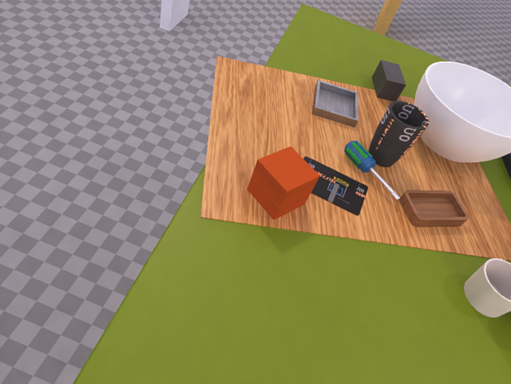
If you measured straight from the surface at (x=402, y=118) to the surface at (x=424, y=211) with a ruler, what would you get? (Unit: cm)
About 12.1cm
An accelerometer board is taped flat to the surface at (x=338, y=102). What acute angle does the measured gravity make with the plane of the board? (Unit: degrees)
About 90°
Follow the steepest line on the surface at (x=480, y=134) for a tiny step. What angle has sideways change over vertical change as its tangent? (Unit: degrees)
About 2°
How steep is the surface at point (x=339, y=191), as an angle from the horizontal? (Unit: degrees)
About 0°
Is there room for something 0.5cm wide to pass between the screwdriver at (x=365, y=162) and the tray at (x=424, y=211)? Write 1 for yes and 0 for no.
1
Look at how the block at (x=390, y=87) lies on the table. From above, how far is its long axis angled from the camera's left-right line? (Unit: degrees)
About 88°
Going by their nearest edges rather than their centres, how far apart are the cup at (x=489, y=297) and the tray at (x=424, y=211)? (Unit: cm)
About 6.5cm
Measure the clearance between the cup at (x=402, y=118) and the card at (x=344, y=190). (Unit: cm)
About 4.6cm
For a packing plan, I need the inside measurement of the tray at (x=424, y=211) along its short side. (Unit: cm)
About 3.6cm
